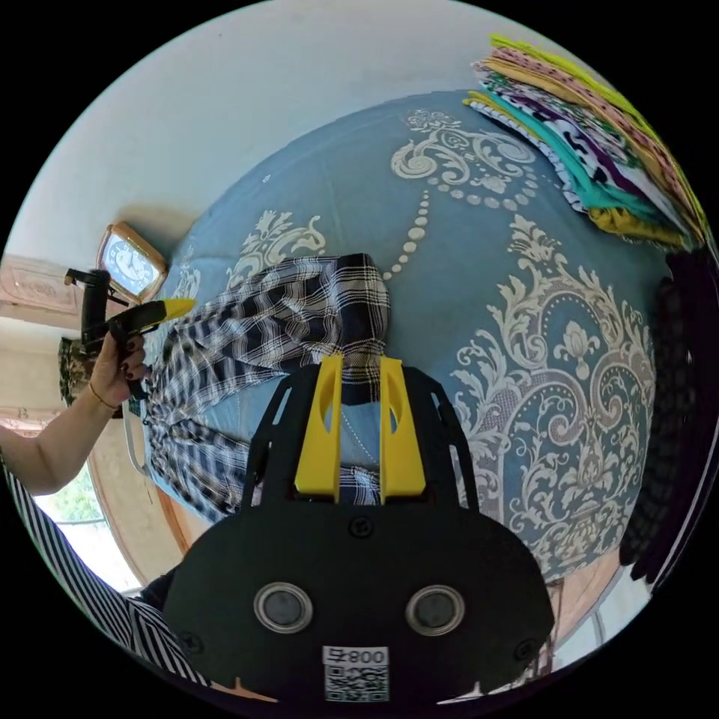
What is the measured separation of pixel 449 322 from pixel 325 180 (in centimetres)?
32.2

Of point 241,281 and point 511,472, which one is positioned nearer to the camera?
point 511,472

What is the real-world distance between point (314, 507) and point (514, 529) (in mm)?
245

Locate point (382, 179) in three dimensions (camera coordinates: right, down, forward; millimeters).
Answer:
(37, -275, 235)

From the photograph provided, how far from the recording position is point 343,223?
25.5 cm

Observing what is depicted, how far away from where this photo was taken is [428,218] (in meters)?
0.21

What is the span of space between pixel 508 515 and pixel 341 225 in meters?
0.41

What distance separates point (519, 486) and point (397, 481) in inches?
7.62

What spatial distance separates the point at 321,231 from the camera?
269mm

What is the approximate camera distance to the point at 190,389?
391 mm

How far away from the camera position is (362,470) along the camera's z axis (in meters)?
0.22

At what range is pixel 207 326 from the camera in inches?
14.13

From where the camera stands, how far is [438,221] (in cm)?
20.3

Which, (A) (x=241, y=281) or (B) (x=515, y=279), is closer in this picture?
(B) (x=515, y=279)

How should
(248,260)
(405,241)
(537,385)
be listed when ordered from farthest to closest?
(248,260) > (405,241) > (537,385)

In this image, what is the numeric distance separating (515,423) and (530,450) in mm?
34

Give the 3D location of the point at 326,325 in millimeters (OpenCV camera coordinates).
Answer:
(-36, -51, 250)

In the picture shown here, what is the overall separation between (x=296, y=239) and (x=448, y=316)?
0.839 feet

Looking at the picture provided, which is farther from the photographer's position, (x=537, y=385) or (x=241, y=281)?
(x=241, y=281)

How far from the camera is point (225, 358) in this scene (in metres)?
0.33

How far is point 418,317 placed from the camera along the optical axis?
20.8 cm

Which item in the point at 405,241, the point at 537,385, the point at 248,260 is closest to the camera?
the point at 537,385

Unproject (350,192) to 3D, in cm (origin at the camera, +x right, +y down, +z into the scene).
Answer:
(-0.9, -26.2, 25.4)
